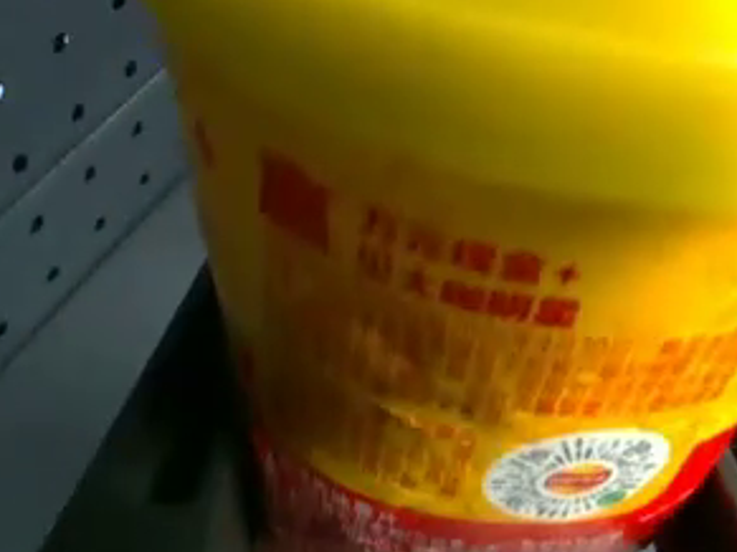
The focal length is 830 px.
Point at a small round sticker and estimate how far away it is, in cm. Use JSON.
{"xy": [563, 477], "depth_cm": 6.9}
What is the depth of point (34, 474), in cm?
24.3
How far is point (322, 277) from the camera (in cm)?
5.8
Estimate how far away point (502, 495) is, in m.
0.07
